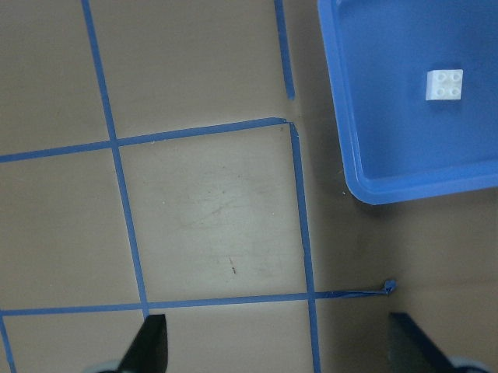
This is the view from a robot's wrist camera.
The distance from the fingertips to the white block @ <443, 81> is 0.37 m.
To center the blue tray @ <410, 148> on the tool axis, the gripper moves 0.18 m right and 0.07 m up.
Projected onto the approach axis, the distance from the fingertips to the blue tray @ <410, 148> comes to 0.29 m.
